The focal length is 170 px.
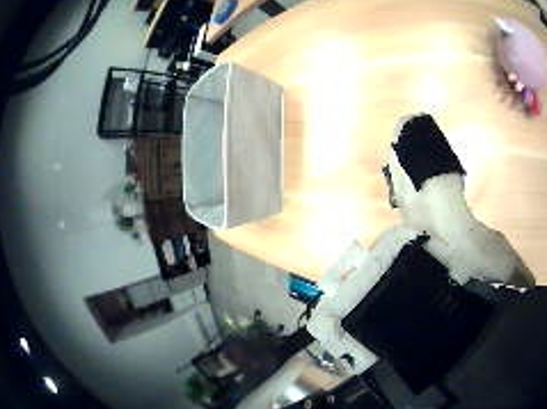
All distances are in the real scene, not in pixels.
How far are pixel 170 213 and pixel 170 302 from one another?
169.5 cm

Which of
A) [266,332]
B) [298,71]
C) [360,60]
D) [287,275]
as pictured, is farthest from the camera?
[266,332]

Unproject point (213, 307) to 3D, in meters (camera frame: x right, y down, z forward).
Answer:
(-1.249, 2.077, 3.193)

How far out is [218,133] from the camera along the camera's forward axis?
0.501m

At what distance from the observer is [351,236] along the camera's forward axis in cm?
31.8

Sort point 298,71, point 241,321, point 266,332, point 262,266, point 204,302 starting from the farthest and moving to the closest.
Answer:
point 204,302 → point 241,321 → point 266,332 → point 262,266 → point 298,71

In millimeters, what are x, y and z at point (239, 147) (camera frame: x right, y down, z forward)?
(-66, -105, 312)

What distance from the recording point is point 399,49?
177mm

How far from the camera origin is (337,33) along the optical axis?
24.5 centimetres

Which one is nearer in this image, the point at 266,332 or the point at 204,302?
the point at 266,332

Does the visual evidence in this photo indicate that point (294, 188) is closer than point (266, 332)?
Yes

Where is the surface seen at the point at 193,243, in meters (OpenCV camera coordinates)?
(-1.248, 0.609, 2.592)

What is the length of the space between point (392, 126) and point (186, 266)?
300.1 centimetres

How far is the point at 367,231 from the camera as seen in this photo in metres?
0.293

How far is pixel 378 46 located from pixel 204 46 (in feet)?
7.033

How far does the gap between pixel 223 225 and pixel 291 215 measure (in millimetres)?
159

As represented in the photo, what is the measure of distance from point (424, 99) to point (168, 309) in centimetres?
375.1

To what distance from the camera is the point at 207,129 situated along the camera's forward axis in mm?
474

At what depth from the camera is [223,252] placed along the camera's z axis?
7.823 feet

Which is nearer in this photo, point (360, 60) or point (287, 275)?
point (360, 60)

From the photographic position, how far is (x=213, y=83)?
363mm

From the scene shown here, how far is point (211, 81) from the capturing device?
0.354 metres

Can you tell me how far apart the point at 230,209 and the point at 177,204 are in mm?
2262
